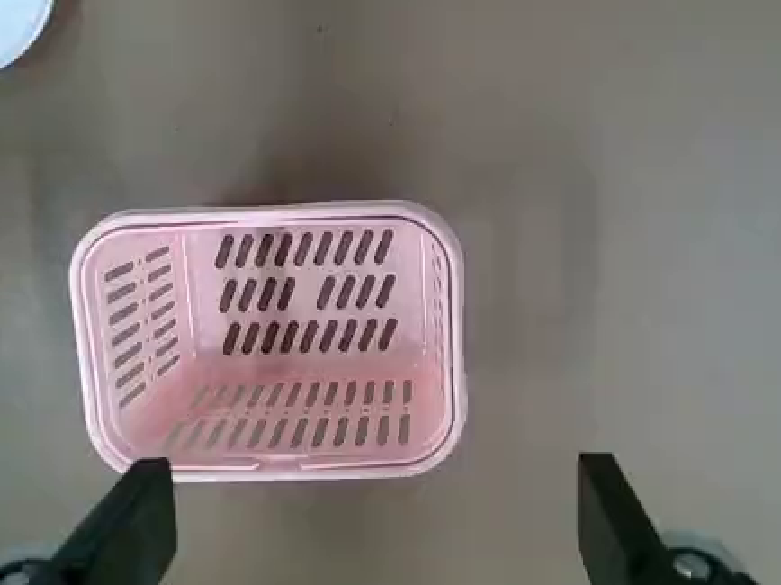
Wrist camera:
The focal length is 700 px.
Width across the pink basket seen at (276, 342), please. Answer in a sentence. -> I'd estimate 192 mm.
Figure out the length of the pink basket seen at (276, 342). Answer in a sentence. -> I'd say 274 mm.
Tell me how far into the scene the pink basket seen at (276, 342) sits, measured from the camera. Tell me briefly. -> Estimated at 645 mm.
